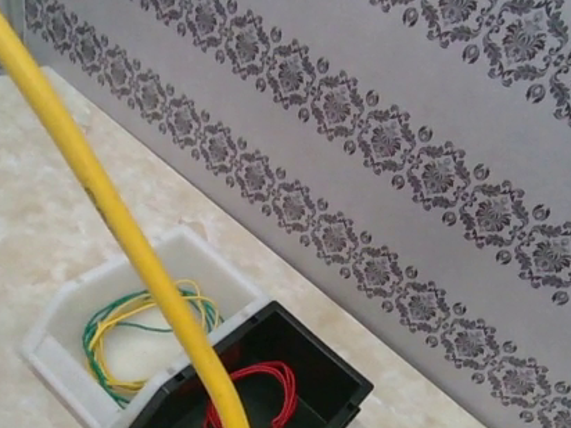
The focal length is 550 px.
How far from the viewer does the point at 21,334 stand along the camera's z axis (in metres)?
0.486

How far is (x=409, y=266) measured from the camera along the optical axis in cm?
55.7

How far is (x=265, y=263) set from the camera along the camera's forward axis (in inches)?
25.35

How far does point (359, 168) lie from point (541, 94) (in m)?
0.181

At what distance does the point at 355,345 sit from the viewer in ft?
1.943

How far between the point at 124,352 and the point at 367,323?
0.273 meters

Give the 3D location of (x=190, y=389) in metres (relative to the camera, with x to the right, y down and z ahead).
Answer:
(-0.079, 0.145, 0.440)

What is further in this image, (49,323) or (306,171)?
(306,171)

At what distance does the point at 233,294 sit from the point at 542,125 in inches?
11.88

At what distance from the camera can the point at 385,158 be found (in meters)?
0.530

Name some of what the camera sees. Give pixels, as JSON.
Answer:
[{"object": "yellow cable", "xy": [118, 216]}]

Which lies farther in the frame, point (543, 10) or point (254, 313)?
point (254, 313)

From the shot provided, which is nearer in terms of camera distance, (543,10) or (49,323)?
(543,10)

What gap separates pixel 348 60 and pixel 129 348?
0.336 metres

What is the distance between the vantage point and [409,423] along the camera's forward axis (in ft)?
1.768

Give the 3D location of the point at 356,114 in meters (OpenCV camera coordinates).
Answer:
(0.068, -0.094, 0.531)

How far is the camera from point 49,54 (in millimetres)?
795

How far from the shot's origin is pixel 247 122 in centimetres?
61.9
